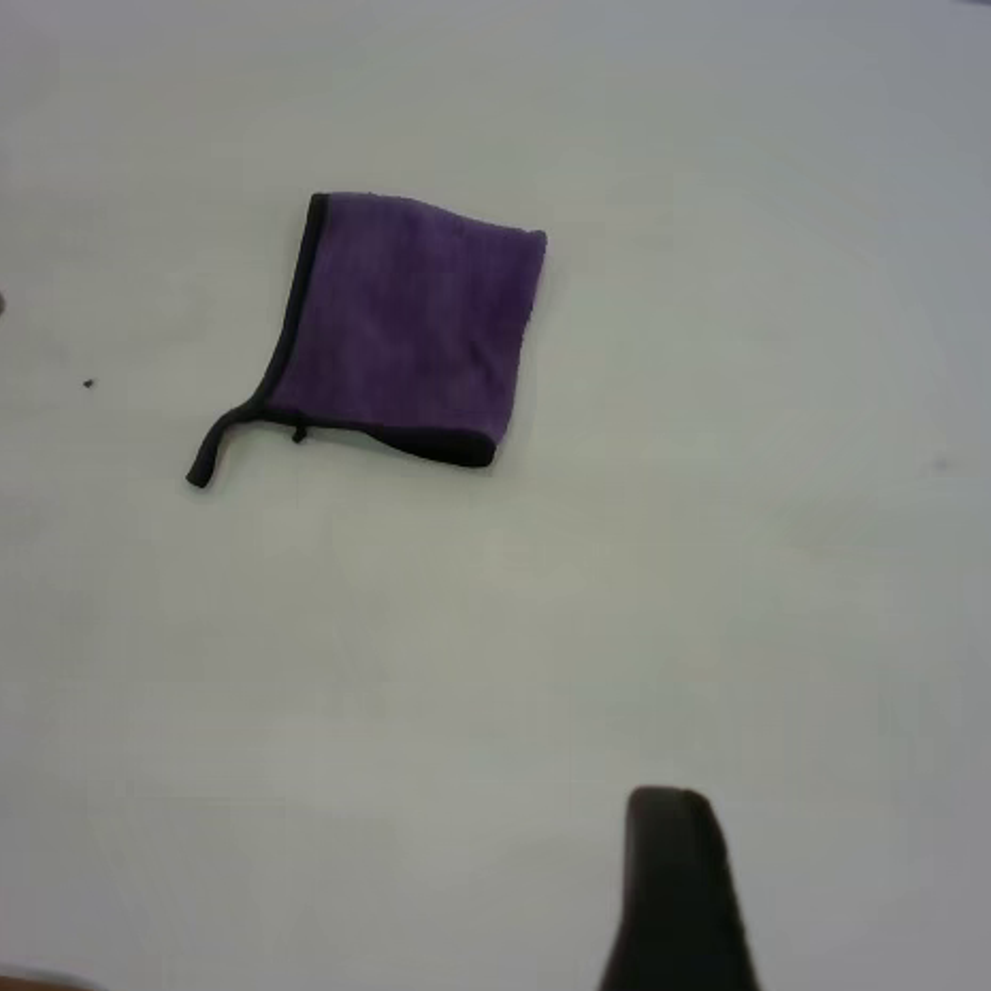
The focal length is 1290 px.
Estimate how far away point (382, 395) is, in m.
0.56
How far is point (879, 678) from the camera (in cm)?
50.7
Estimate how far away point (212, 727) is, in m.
0.49
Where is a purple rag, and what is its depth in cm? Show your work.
Pixel: (410, 297)
Edges: (279, 337), (513, 395)
Size in pixels = √((513 - 279)² + (395 - 337)²) = 241 px
Real size ≈ 10.6 cm
Distance from the camera = focal length × real size / size in pixels = 1290 × 10.6 / 241 = 56.7 cm
